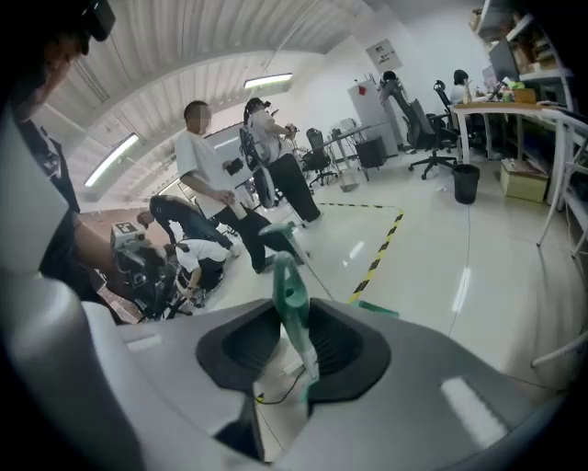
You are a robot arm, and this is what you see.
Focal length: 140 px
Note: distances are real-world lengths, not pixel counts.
Quick check: how far is pixel (x=216, y=273) from pixel (x=273, y=215)? No need to be exact.
=> approximately 5ft
Quick check: how far is pixel (x=365, y=198) from pixel (x=351, y=300)? No need to be exact.
=> approximately 4ft
Quick check: how far is pixel (x=214, y=308) from pixel (x=304, y=115)? No need to be exact.
=> approximately 14ft
Compared with pixel (x=365, y=198), is pixel (x=350, y=282) closer to the camera?
=> yep
From this vantage point, how far off is pixel (x=273, y=215)? No need to be exact.
=> approximately 9ft
Pixel (x=216, y=273): less than 2ft from camera?
=> nope
Find which of pixel (x=304, y=115) and pixel (x=351, y=300) lies farther from the camera.
=> pixel (x=304, y=115)
From this vantage point, how far off is pixel (x=214, y=308)? No need to be exact.
=> approximately 4ft
